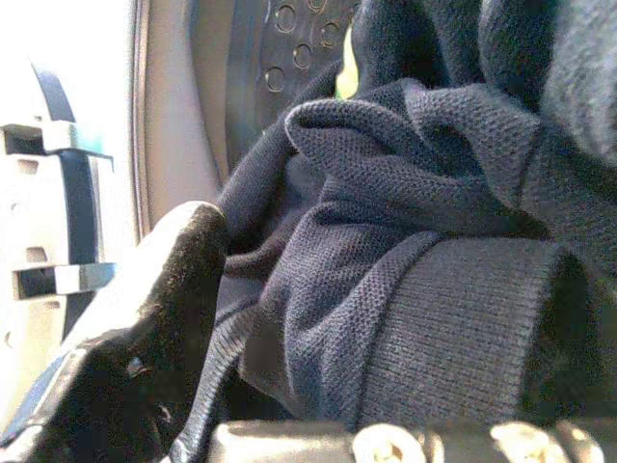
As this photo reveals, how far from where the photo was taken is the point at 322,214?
8.4 cm

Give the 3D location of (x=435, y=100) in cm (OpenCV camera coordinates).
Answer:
(2.1, -2.1, 6.4)

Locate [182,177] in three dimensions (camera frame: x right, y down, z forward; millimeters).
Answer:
(-76, -29, 232)

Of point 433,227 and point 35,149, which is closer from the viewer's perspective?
point 433,227

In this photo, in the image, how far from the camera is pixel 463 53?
0.067 m

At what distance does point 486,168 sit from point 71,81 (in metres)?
0.228

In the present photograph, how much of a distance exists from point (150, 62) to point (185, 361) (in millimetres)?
197

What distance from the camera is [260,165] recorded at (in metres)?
0.110

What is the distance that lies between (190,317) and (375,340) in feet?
0.108

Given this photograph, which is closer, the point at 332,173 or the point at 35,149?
the point at 332,173

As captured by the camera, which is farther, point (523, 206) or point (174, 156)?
point (174, 156)

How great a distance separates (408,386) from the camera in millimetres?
62

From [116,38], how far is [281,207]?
162 millimetres

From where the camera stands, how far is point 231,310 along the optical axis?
96mm

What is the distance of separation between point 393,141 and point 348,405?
0.048 metres

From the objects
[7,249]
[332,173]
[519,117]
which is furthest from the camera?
[7,249]

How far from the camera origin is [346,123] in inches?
3.12

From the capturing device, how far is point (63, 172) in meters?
0.204

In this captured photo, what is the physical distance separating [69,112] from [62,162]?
3.1cm

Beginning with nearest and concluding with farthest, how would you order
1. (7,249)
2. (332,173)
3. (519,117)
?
(519,117) → (332,173) → (7,249)

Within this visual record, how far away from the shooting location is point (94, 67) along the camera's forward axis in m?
0.209

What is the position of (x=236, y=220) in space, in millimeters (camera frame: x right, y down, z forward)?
(-21, -2, 112)

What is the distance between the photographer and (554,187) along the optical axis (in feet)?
0.185
